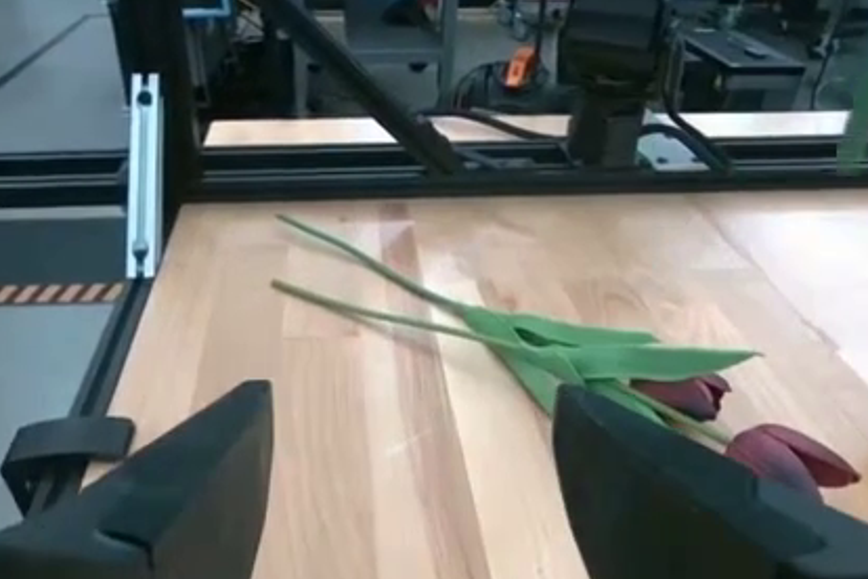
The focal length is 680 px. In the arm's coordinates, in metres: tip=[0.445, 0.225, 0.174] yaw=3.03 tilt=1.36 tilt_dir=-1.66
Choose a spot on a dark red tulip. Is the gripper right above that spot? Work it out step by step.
Dark red tulip: pixel (772, 449)
Where the gripper would land: below the picture
Error right in the picture ≈ 0.160 m
Error up in the picture ≈ 0.127 m
Picture right, in the arm's axes = (cos(yaw), sin(yaw)) = (cos(3.03), sin(3.03)) = (-0.994, 0.111)
Picture up, in the arm's axes = (-sin(yaw), cos(yaw)) = (-0.111, -0.994)
Move = error right × picture right + error up × picture up = 0.160 × (-0.994, 0.111) + 0.127 × (-0.111, -0.994) = (-0.173, -0.108) m
Target = tip + move = (0.445, 0.225) + (-0.173, -0.108) = (0.272, 0.117) m
Length of the move = √((-0.173)² + (-0.108)²) = 0.204 m
Lined up (within 0.02 m)? 0.204 ≥ 0.02, so no
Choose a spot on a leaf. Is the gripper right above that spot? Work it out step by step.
Leaf: pixel (609, 361)
Where the gripper would land: below the picture
Error right in the picture ≈ 0.109 m
Error up in the picture ≈ 0.193 m
Picture right, in the arm's axes = (cos(yaw), sin(yaw)) = (cos(3.03), sin(3.03)) = (-0.994, 0.111)
Picture up, in the arm's axes = (-sin(yaw), cos(yaw)) = (-0.111, -0.994)
Move = error right × picture right + error up × picture up = 0.109 × (-0.994, 0.111) + 0.193 × (-0.111, -0.994) = (-0.130, -0.180) m
Target = tip + move = (0.445, 0.225) + (-0.130, -0.180) = (0.315, 0.045) m
Length of the move = √((-0.130)² + (-0.180)²) = 0.222 m
Lined up (within 0.02 m)? 0.222 ≥ 0.02, so no
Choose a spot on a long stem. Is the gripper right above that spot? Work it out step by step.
Long stem: pixel (330, 240)
Where the gripper would land: below the picture
Error right in the picture ≈ -0.043 m
Error up in the picture ≈ 0.359 m
Picture right, in the arm's axes = (cos(yaw), sin(yaw)) = (cos(3.03), sin(3.03)) = (-0.994, 0.111)
Picture up, in the arm's axes = (-sin(yaw), cos(yaw)) = (-0.111, -0.994)
Move = error right × picture right + error up × picture up = -0.043 × (-0.994, 0.111) + 0.359 × (-0.111, -0.994) = (0.003, -0.362) m
Target = tip + move = (0.445, 0.225) + (0.003, -0.362) = (0.448, -0.137) m
Length of the move = √(0.003² + (-0.362)²) = 0.362 m
Lined up (within 0.02 m)? 0.362 ≥ 0.02, so no
